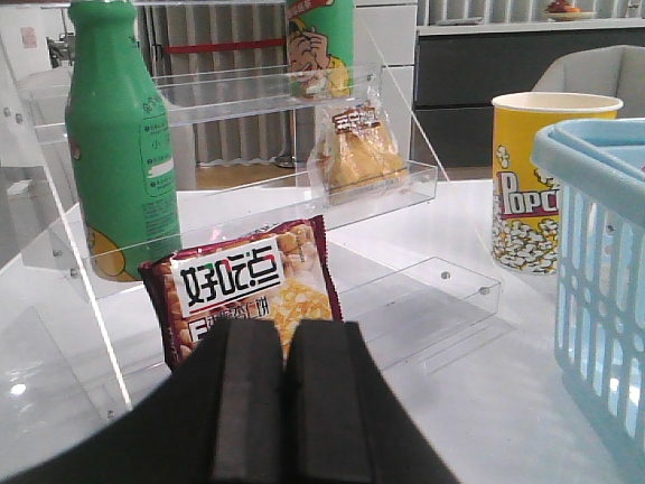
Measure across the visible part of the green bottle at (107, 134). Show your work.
Actual size ~ 6.5 cm
Endpoints: (68, 139), (170, 127)
Apparent size = sqrt((170 - 68)**2 + (139 - 127)**2) = 103 px
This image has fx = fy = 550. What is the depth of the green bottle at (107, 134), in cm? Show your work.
Depth = focal length * actual size / apparent size = 550 * 6.5 / 103 = 34.7 cm
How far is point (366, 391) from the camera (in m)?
0.089
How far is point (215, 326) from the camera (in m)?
0.111
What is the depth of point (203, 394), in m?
0.086
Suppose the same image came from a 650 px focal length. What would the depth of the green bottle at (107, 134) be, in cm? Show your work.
Depth = focal length * actual size / apparent size = 650 * 6.5 / 103 = 41.0 cm
